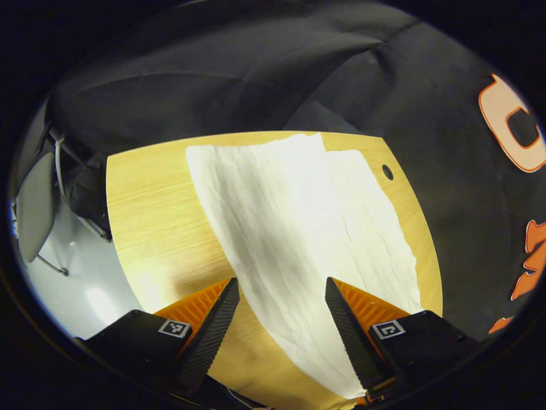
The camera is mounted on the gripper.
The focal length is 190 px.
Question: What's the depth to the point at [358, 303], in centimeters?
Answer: Roughly 9.3cm.

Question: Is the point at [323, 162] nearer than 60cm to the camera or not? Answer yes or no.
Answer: yes

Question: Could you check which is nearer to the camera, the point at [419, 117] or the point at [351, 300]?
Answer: The point at [351, 300] is closer.

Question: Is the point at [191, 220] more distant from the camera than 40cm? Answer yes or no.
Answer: no

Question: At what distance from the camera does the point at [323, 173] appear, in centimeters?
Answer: It's 30.9cm away.

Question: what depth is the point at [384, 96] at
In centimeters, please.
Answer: Its depth is about 44.0cm.

